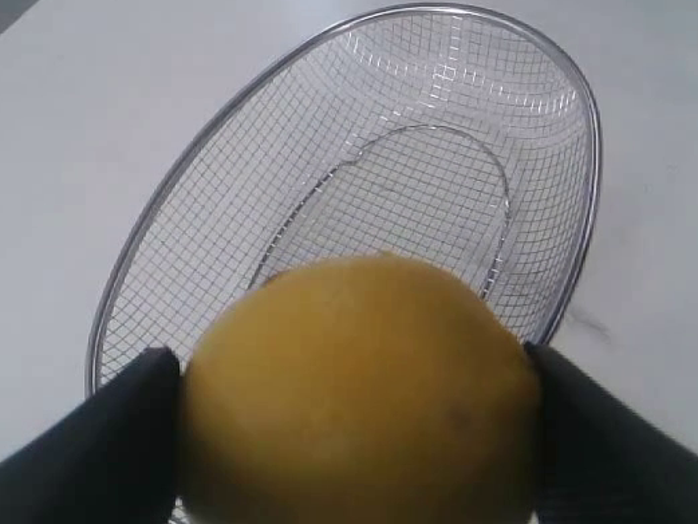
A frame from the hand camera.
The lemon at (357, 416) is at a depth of 9.6 cm.
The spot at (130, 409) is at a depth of 9.9 cm.
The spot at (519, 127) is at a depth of 36.4 cm.
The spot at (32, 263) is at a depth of 45.0 cm.
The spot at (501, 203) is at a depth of 36.4 cm.
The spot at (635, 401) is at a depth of 31.8 cm.
